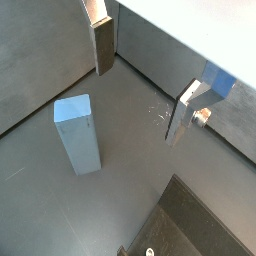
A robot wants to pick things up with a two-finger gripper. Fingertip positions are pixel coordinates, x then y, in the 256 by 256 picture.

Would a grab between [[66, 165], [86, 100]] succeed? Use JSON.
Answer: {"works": true}

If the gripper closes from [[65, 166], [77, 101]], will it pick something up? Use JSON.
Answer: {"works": true}

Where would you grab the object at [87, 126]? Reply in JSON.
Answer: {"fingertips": [[55, 135], [99, 121]]}

